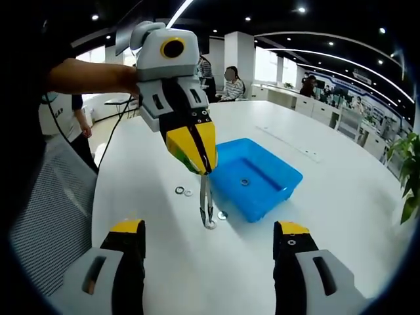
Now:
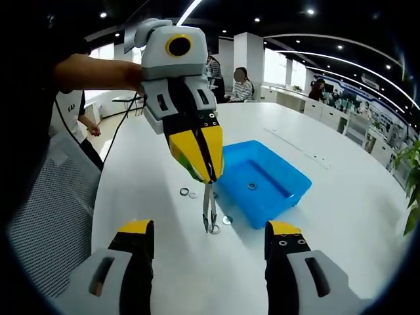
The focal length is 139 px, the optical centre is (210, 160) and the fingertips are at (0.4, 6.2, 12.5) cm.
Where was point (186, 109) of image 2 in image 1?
[180, 107]
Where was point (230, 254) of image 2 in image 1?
[226, 248]
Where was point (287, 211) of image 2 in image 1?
[280, 204]
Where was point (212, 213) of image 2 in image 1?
[208, 206]
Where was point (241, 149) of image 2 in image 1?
[233, 147]
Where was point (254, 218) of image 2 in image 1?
[248, 212]
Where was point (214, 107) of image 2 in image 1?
[206, 105]
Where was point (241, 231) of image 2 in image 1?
[236, 226]
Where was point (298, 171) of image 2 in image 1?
[289, 166]
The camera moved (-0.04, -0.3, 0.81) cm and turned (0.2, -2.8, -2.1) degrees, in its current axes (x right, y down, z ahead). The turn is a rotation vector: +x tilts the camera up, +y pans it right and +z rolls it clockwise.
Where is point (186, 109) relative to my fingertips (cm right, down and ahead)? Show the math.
Match in image 1: (180, 107)
Lens distortion: small
Without the rotation = (180, 107) rotated by (-0.2, 2.8, 2.1) degrees = (189, 107)
Parallax in x = 189 - 186 = 3 px, too small to triangulate
Estimated depth ≈ 13.8 cm
Right of the camera ≈ -2.5 cm
Down from the camera ≈ -5.4 cm
Offset = (right, down, depth) - fingertips = (-2.5, -5.4, 13.8) - (0.4, 6.2, 12.5) = (-2.9, -11.6, 1.3) cm
Is that point where the fingertips would close? no
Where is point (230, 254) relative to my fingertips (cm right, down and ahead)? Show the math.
Match in image 1: (226, 248)
Lens distortion: too large to triangulate
Estimated depth ≈ 15.4 cm
Right of the camera ≈ 2.6 cm
Down from the camera ≈ 12.6 cm
Offset = (right, down, depth) - fingertips = (2.6, 12.6, 15.4) - (0.4, 6.2, 12.5) = (2.2, 6.4, 2.9) cm
Is that point where the fingertips would close? no
